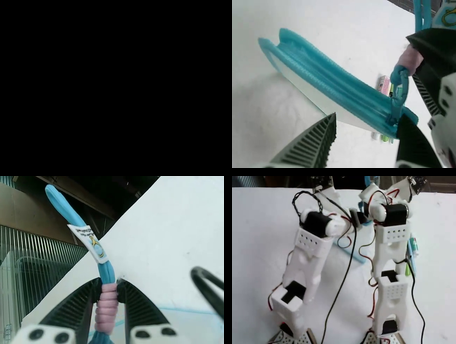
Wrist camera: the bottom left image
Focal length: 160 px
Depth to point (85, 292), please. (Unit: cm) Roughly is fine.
11 cm
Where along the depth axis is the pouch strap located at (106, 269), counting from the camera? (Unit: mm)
133 mm
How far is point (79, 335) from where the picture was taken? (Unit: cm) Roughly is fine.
8 cm
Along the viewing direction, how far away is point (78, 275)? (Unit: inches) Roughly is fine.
20 in
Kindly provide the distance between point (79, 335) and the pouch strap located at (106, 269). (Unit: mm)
61 mm
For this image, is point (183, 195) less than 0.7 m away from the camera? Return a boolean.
true
